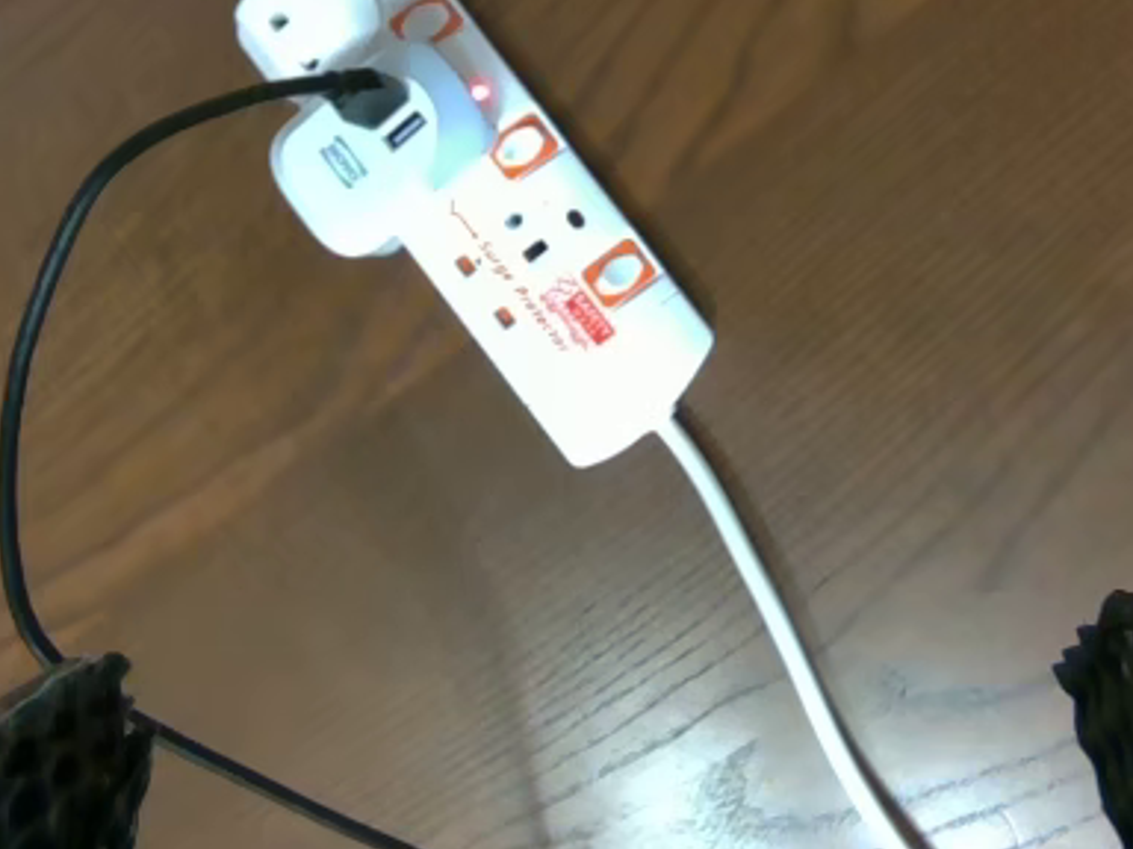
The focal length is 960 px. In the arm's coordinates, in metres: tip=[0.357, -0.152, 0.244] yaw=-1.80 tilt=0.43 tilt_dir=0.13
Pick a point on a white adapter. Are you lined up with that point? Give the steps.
White adapter: pixel (441, 172)
Spot straight below the gripper: (678, 441)
Offset right in the image: about -0.073 m
Offset up in the image: about 0.088 m
Image right, in the arm's axes = (cos(yaw), sin(yaw)) = (cos(-1.80), sin(-1.80)) = (-0.227, -0.974)
Image up, in the arm's axes = (-sin(yaw), cos(yaw)) = (0.974, -0.227)
Move = offset right * image right + offset up * image up = -0.073 * (-0.227, -0.974) + 0.088 * (0.974, -0.227) = (0.102, 0.051) m
New position = tip + move = (0.357, -0.152) + (0.102, 0.051) = (0.459, -0.101) m
Distance to move = sqrt(0.102^2 + 0.051^2) = 0.114 m
Lined up (within 0.02 m)? 0.114 >= 0.02, so no
